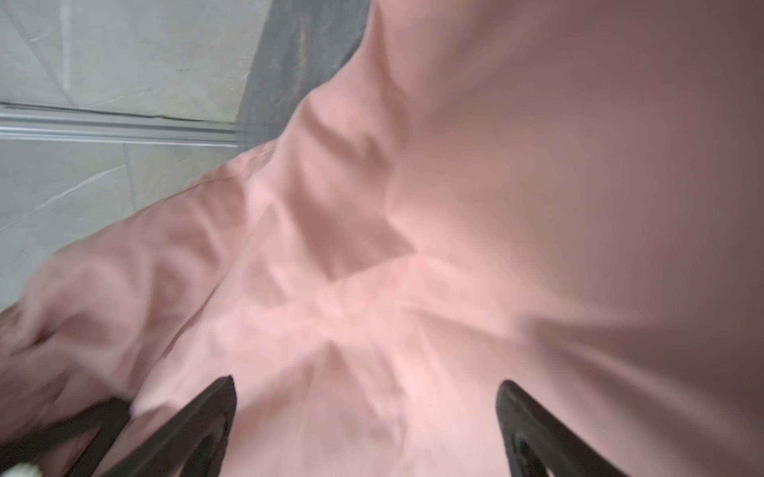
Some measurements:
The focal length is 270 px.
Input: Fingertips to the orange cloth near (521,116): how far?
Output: 4.3 inches
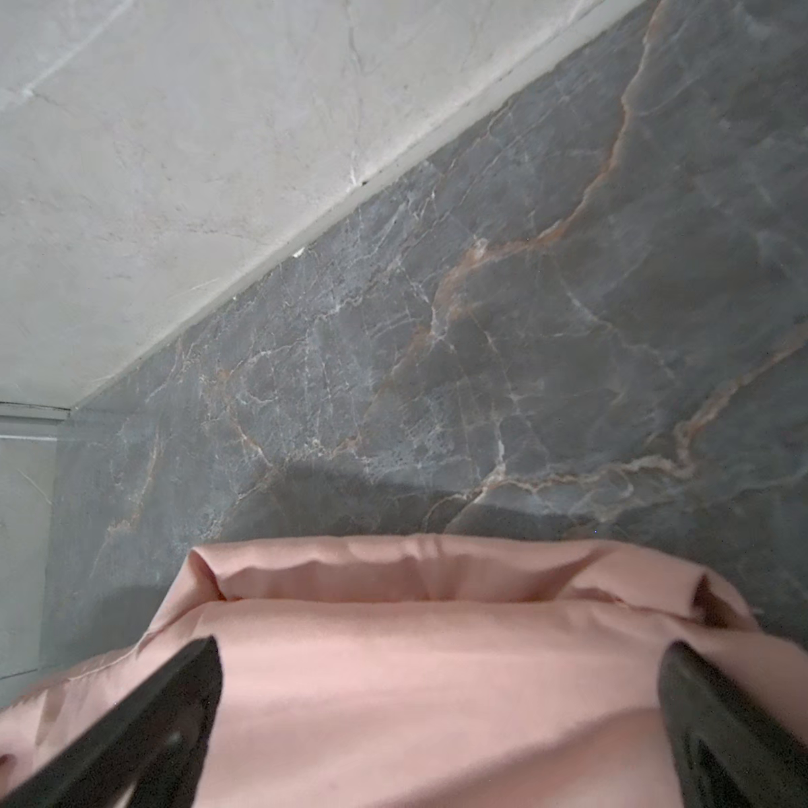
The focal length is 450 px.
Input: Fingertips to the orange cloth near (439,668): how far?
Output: 1.1 inches
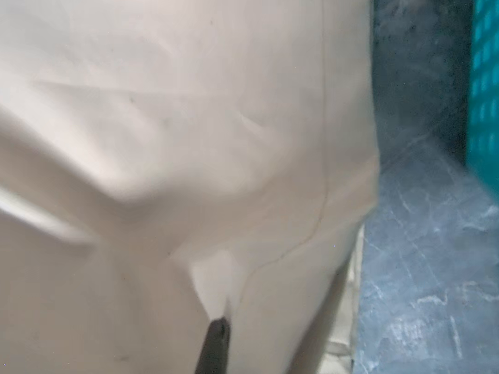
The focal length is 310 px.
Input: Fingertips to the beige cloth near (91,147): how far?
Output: 4.6 inches
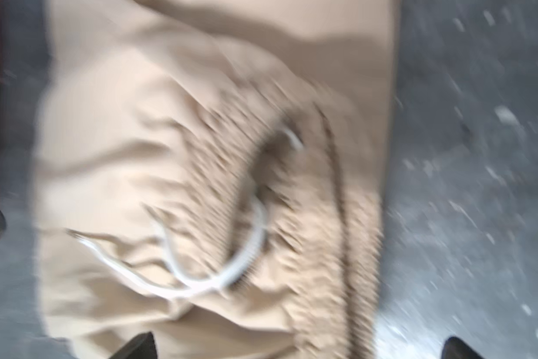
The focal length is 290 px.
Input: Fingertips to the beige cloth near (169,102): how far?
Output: 5.3 inches
